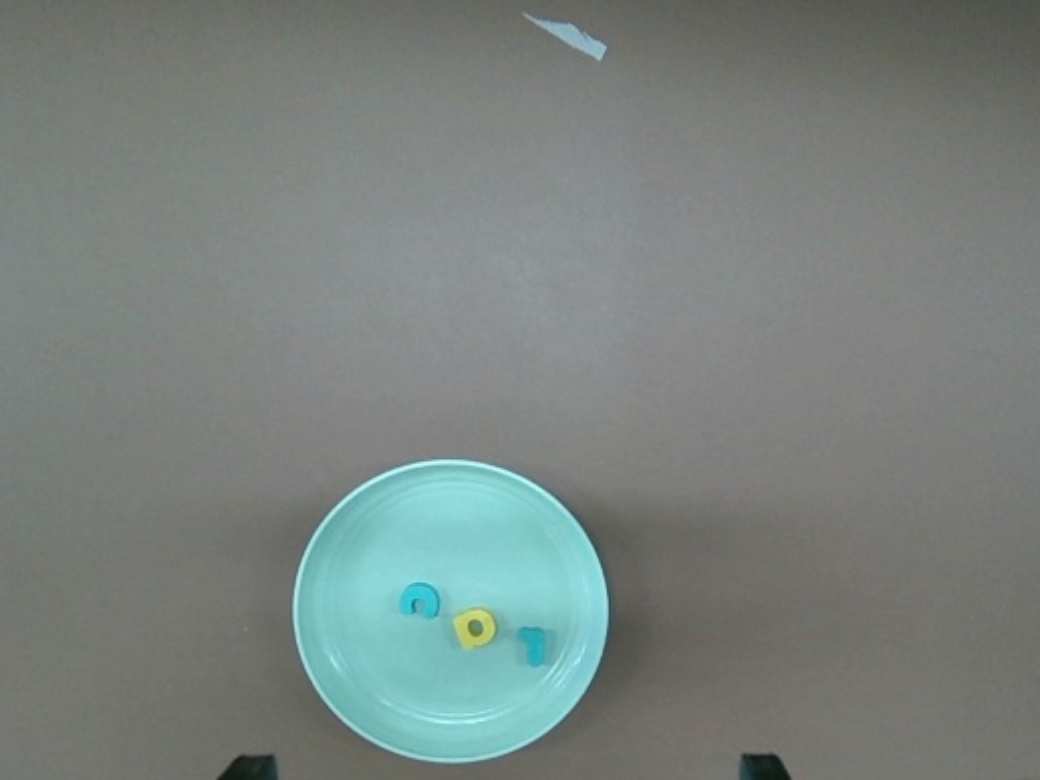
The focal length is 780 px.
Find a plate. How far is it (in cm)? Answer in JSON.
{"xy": [436, 690], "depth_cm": 51.9}
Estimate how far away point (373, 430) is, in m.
0.503
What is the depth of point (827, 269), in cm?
50.1
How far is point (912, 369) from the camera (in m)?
0.511
